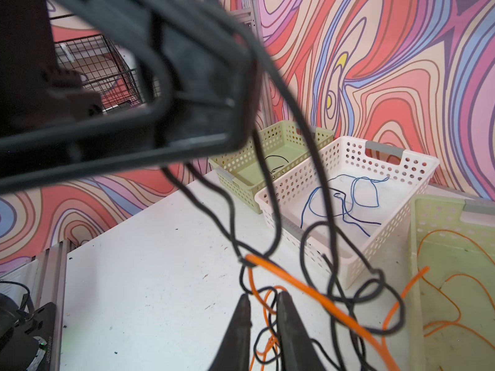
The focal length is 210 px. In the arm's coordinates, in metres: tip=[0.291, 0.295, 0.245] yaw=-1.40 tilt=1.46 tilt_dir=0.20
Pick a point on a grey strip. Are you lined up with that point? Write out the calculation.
Grey strip: at (484, 207)
Going straight down, the gripper lands: below the image
Offset right in the image ~ 0.291 m
Offset up in the image ~ 0.171 m
Image right, in the arm's axes = (cos(yaw), sin(yaw)) = (cos(-1.40), sin(-1.40)) = (0.170, -0.985)
Image up, in the arm's axes = (-sin(yaw), cos(yaw)) = (0.985, 0.170)
Move = offset right * image right + offset up * image up = 0.291 * (0.170, -0.985) + 0.171 * (0.985, 0.170) = (0.218, -0.258) m
Goal = tip + move = (0.291, 0.295) + (0.218, -0.258) = (0.509, 0.037) m
Distance to move = sqrt(0.218**2 + (-0.258)**2) = 0.338 m
Lined up (within 0.02 m)? 0.338 >= 0.02, so no
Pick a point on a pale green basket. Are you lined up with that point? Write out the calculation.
Pale green basket: at (470, 353)
Going straight down, the gripper lands: below the image
Offset right in the image ~ 0.204 m
Offset up in the image ~ 0.047 m
Image right, in the arm's axes = (cos(yaw), sin(yaw)) = (cos(-1.40), sin(-1.40)) = (0.170, -0.985)
Image up, in the arm's axes = (-sin(yaw), cos(yaw)) = (0.985, 0.170)
Move = offset right * image right + offset up * image up = 0.204 * (0.170, -0.985) + 0.047 * (0.985, 0.170) = (0.081, -0.193) m
Goal = tip + move = (0.291, 0.295) + (0.081, -0.193) = (0.372, 0.102) m
Distance to move = sqrt(0.081**2 + (-0.193)**2) = 0.209 m
Lined up (within 0.02 m)? 0.209 >= 0.02, so no
